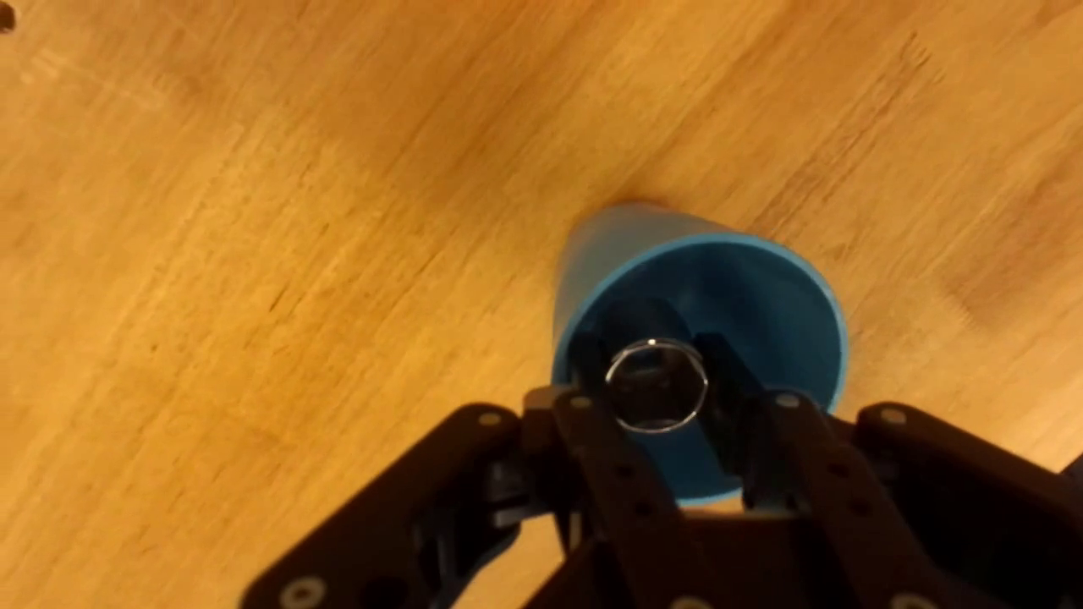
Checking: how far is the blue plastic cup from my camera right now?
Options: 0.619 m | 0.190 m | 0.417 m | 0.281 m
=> 0.190 m
